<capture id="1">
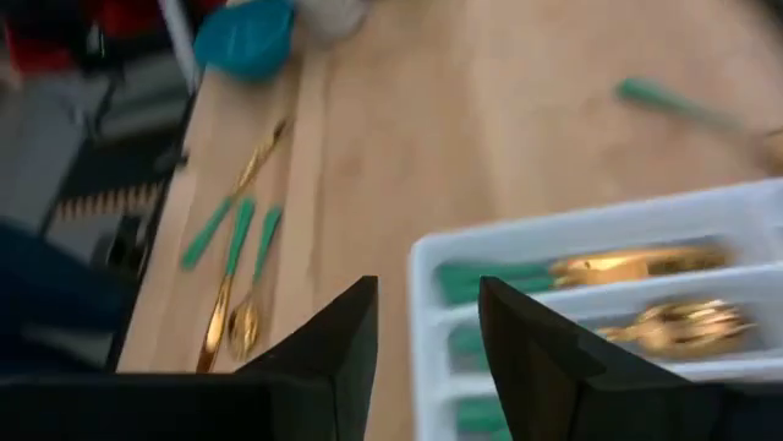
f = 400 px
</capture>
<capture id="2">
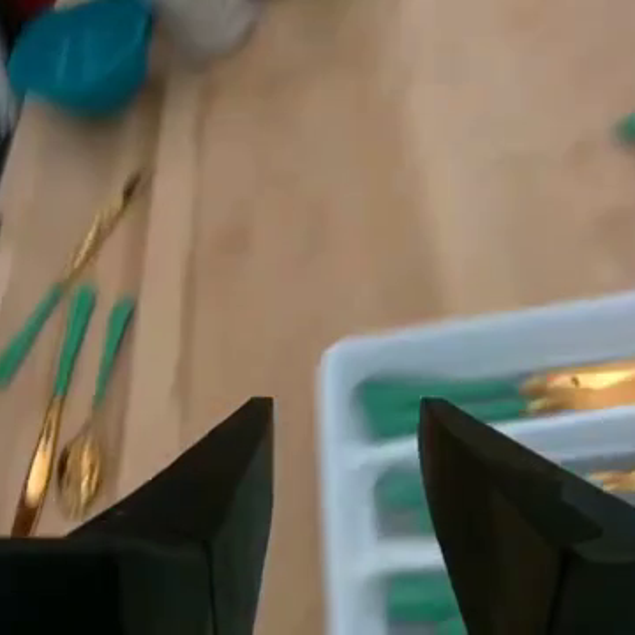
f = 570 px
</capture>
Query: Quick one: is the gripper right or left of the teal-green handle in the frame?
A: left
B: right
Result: B
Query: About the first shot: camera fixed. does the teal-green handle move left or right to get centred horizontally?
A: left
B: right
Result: B
